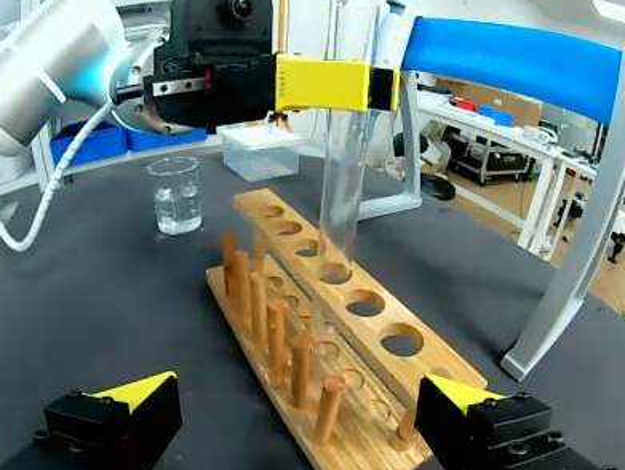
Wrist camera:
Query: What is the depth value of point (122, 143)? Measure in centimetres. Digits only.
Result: 145.8
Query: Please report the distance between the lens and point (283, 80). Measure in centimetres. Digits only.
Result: 12.5
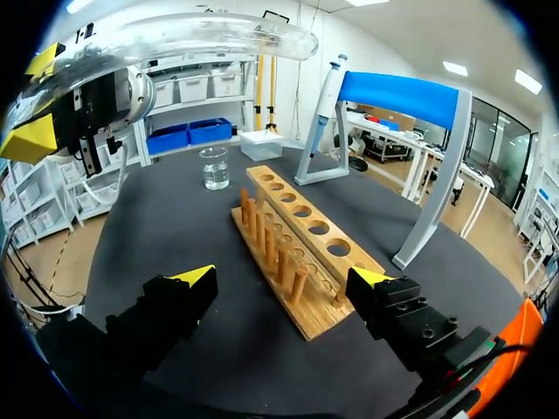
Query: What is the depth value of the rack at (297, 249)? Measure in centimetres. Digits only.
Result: 24.4
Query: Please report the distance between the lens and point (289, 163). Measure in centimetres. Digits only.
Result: 53.7
